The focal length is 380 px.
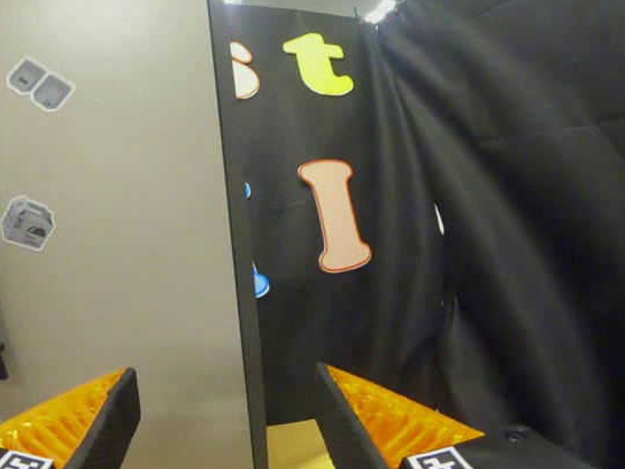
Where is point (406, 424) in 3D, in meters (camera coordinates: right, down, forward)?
(0.034, 0.068, 0.101)

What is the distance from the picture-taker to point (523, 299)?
0.743 meters

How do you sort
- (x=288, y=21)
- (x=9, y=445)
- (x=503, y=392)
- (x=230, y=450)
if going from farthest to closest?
(x=288, y=21) > (x=503, y=392) > (x=230, y=450) > (x=9, y=445)

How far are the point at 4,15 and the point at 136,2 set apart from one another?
0.409 feet

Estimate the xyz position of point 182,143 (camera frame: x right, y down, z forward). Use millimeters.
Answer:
(-98, -80, 261)

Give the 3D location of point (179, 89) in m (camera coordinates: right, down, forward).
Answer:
(-0.100, -0.132, 0.256)

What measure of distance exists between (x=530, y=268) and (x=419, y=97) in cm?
64.0

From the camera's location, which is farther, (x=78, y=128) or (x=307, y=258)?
(x=307, y=258)

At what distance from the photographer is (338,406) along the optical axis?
0.116 meters

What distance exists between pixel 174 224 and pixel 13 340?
0.174 meters

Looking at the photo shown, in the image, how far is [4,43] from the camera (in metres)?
0.179

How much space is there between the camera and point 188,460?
292 millimetres

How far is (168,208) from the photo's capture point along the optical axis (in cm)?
26.0

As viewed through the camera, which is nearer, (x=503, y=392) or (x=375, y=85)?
(x=503, y=392)

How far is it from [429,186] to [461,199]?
0.131 m

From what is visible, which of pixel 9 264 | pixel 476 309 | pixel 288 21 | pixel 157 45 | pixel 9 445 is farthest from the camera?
pixel 288 21

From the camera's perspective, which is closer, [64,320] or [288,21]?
[64,320]

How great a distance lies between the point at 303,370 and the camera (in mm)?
859

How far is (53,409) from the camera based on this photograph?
8.7 centimetres

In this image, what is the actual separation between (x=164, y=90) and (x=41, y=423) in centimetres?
26.7

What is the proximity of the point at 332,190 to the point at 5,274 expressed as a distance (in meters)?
0.808

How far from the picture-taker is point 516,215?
767 millimetres

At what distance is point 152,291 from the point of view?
0.854 feet
